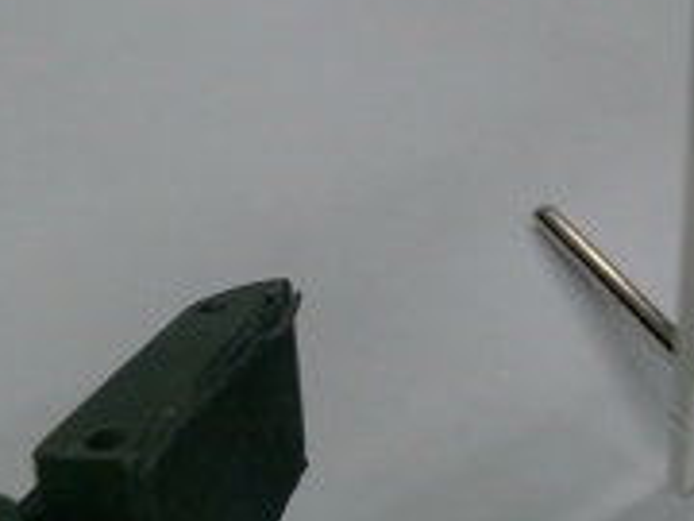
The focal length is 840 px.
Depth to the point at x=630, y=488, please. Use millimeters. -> 148mm
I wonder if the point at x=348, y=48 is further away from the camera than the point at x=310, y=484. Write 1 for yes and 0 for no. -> 1
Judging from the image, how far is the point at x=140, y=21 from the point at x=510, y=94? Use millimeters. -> 104mm
